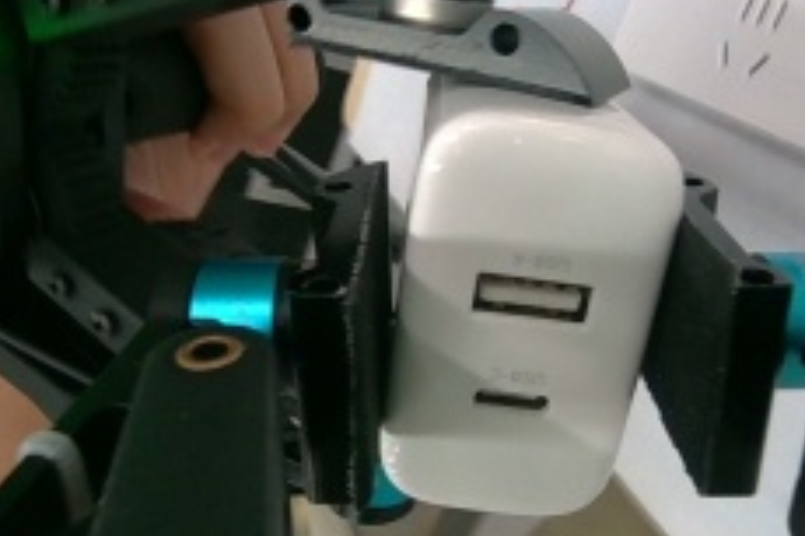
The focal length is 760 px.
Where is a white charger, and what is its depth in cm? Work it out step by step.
Location: (544, 215)
Endpoints: (399, 287), (649, 323)
Size in the image = sqrt((649 - 399)^2 + (323 - 287)^2) = 253 px
Real size: about 2.8 cm
Distance = focal length * real size / size in the image = 760 * 2.8 / 253 = 8.4 cm
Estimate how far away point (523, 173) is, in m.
0.079
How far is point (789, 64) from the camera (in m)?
0.205
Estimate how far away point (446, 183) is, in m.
0.079
